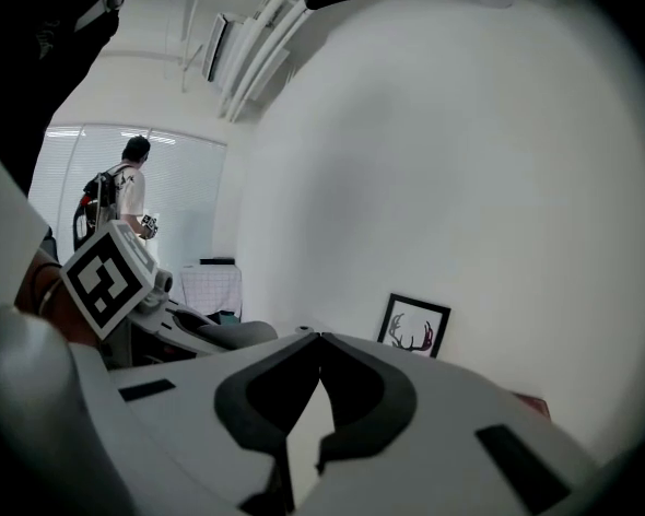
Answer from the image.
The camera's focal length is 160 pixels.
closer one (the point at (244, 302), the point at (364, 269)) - The point at (364, 269)
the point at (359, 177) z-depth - 0.508 m
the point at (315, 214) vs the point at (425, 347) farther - The point at (315, 214)
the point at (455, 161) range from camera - 0.285 m
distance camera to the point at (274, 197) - 1.039 m
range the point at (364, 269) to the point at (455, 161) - 0.374 m
